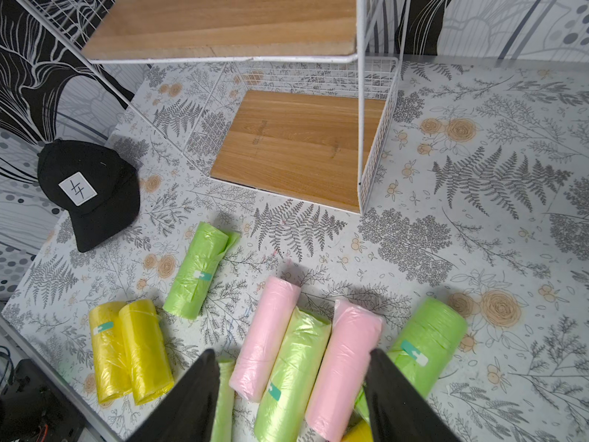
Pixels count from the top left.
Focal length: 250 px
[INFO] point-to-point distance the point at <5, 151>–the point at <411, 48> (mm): 834
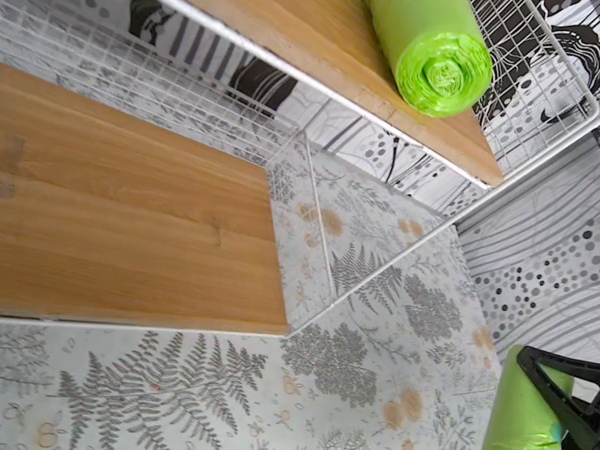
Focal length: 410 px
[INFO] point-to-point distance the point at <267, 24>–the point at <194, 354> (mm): 266
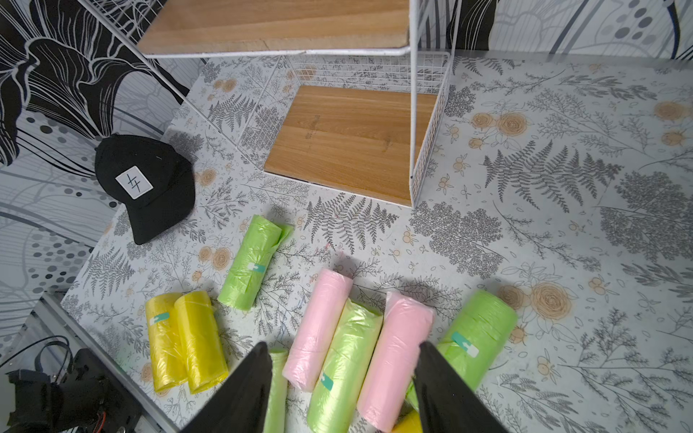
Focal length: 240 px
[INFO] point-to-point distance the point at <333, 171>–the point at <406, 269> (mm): 193
